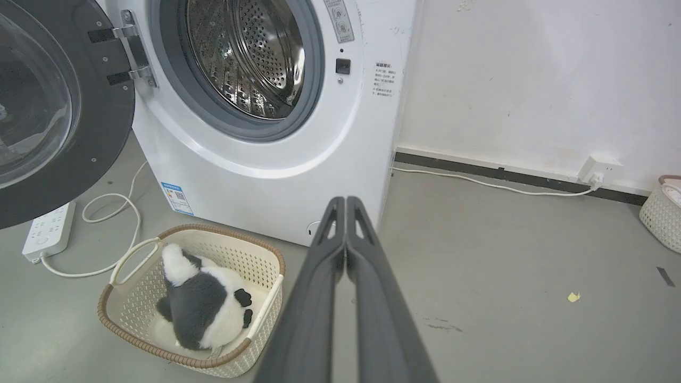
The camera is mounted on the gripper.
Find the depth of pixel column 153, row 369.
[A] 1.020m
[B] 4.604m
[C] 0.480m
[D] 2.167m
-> C
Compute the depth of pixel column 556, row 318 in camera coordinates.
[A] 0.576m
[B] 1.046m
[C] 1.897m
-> A
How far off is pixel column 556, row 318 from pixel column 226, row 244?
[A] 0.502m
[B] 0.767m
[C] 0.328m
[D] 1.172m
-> B
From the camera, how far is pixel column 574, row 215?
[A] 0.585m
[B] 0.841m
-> B
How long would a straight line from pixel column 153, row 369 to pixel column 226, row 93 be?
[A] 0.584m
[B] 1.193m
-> A
